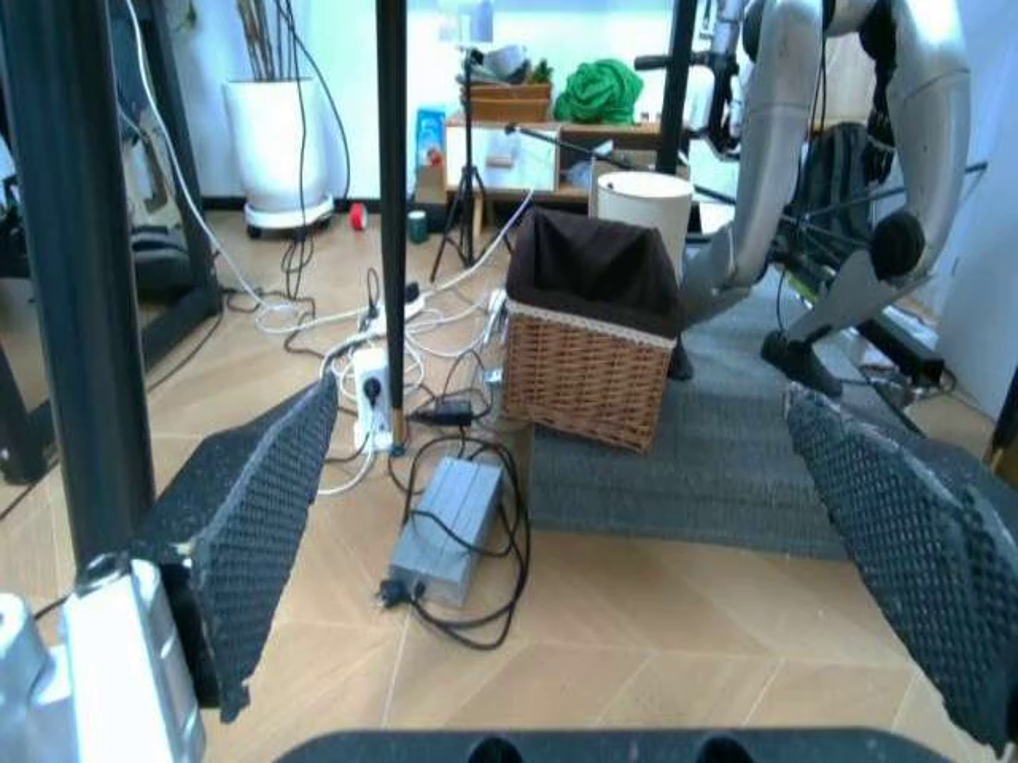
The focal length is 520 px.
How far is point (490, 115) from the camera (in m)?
2.185
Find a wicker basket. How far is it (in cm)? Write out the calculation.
Location: (584, 377)
Endpoints: (505, 358), (663, 397)
Span in pixels = √((663 - 505)² + (397 - 358)²) = 163 px
Actual span ≈ 29.6 cm
Distance = focal length × actual span / span in pixels = 520 × 29.6 / 163 = 94.4 cm
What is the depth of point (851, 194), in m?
1.983
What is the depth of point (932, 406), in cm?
136.4
